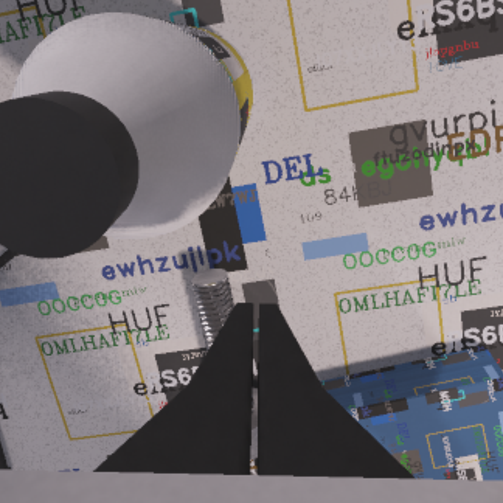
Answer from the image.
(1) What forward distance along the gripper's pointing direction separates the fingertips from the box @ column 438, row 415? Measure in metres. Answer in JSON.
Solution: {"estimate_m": 0.142}
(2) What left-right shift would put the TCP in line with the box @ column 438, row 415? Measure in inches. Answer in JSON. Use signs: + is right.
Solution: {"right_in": 3.8}
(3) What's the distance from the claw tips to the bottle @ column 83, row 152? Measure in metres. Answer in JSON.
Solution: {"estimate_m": 0.048}
